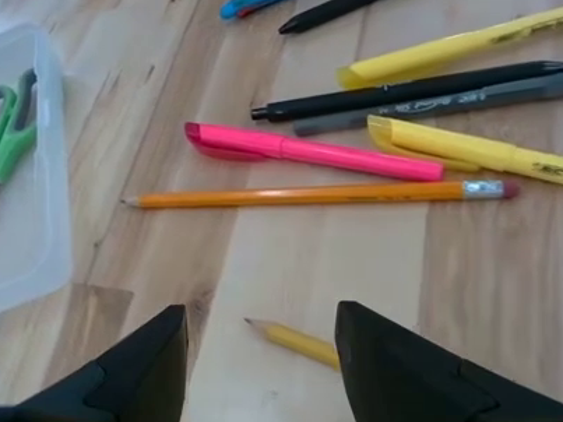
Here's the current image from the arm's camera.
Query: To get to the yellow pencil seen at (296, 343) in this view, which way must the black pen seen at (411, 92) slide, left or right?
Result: left
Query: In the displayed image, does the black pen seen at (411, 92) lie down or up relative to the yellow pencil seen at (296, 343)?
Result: up
